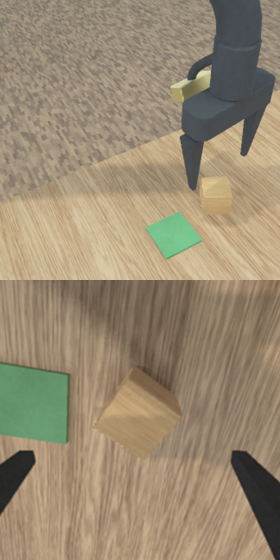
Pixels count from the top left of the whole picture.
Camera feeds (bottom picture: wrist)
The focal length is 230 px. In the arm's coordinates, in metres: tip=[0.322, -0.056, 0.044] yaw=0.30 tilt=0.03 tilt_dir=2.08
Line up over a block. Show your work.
Block: at (138, 414)
Where the gripper would land: (137, 426)
Gap right in the image ~ 0.002 m
Gap up in the image ~ 0.009 m
Image right, in the arm's axes = (cos(yaw), sin(yaw)) = (cos(0.30), sin(0.30)) = (0.955, 0.296)
Image up, in the arm's axes = (-sin(yaw), cos(yaw)) = (-0.296, 0.955)
Move = gap right * image right + gap up * image up = 0.002 * (0.955, 0.296) + 0.009 * (-0.296, 0.955) = (-0.001, 0.009) m
Target = tip + move = (0.322, -0.056) + (-0.001, 0.009) = (0.321, -0.047) m
Length of the move = sqrt((-0.001)**2 + 0.009**2) = 0.009 m
Lined up before moving (within 0.02 m)? 0.009 < 0.02, so yes
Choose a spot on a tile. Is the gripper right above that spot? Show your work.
Tile: at (28, 402)
Where the gripper would land: (137, 426)
Gap right in the image ~ -0.095 m
Gap up in the image ~ 0.003 m
Image right, in the arm's axes = (cos(yaw), sin(yaw)) = (cos(0.30), sin(0.30)) = (0.955, 0.296)
Image up, in the arm's axes = (-sin(yaw), cos(yaw)) = (-0.296, 0.955)
Move = gap right * image right + gap up * image up = -0.095 * (0.955, 0.296) + 0.003 * (-0.296, 0.955) = (-0.092, -0.025) m
Target = tip + move = (0.322, -0.056) + (-0.092, -0.025) = (0.230, -0.081) m
Length of the move = sqrt((-0.092)**2 + (-0.025)**2) = 0.095 m
Lined up (within 0.02 m)? 0.095 >= 0.02, so no
